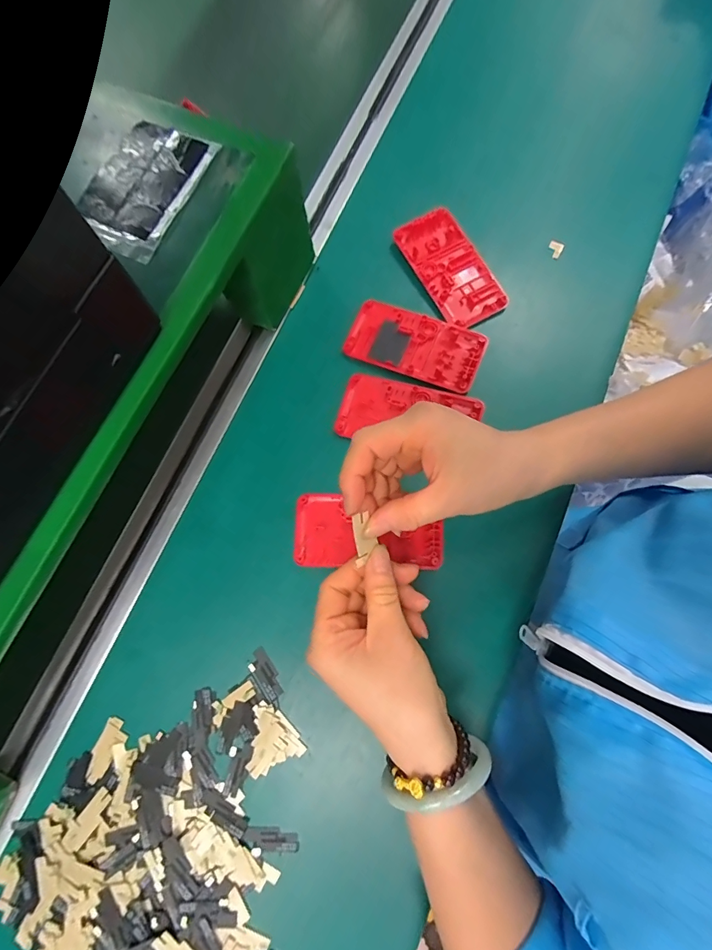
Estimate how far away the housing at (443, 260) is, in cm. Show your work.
Edges: (415, 218), (483, 320)
Real span ≈ 11.9 cm
Apparent span = sqrt((483 - 415)^2 + (320 - 218)^2) = 123 px
Focal length ≈ 410 px
Depth = focal length * real span / apparent span = 410 * 11.9 / 123 = 39.7 cm
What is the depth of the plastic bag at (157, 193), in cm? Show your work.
Edges: (179, 131), (106, 247)
Real span ≈ 10.2 cm
Apparent span = sqrt((179 - 106)^2 + (247 - 131)^2) = 137 px
Depth = focal length * real span / apparent span = 410 * 10.2 / 137 = 30.5 cm
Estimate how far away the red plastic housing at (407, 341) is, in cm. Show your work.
Edges: (352, 324), (478, 367)
Real span ≈ 12.3 cm
Apparent span = sqrt((478 - 352)^2 + (367 - 324)^2) = 133 px
Depth = focal length * real span / apparent span = 410 * 12.3 / 133 = 37.9 cm
